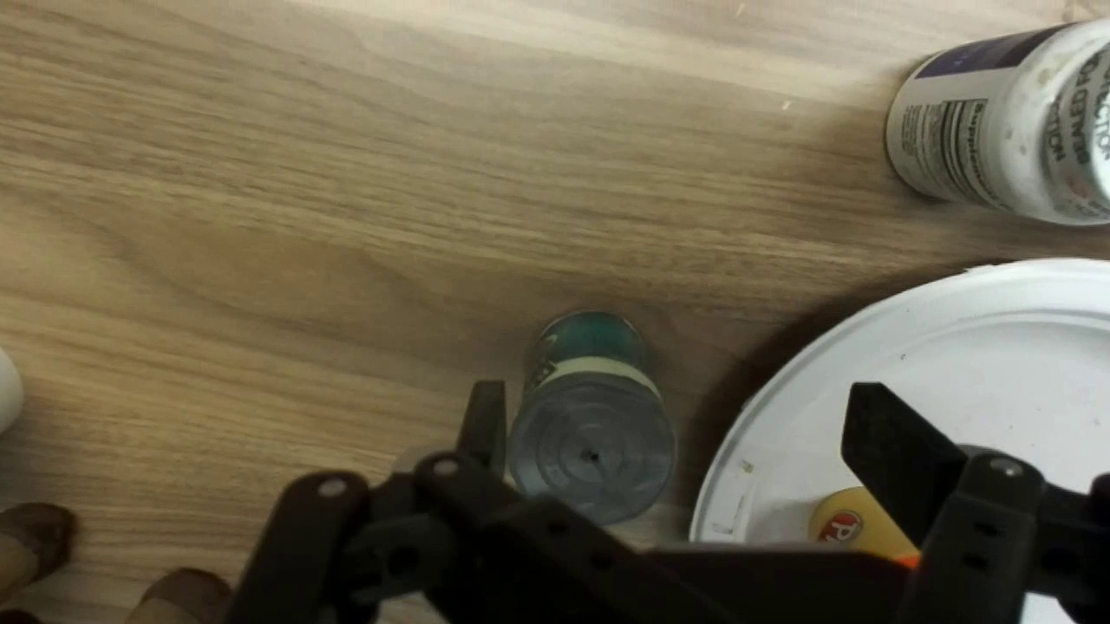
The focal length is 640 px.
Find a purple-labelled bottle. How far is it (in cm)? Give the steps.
Pixel: (971, 130)
Opposite edges: (996, 37), (996, 210)
Span in pixels = 210 - 37 = 173 px
Physical span ~ 4.5 cm
Depth = focal length * physical span / span in pixels = 640 * 4.5 / 173 = 16.6 cm
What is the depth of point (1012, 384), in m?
0.225
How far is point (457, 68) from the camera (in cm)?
20.4
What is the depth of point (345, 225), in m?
0.220
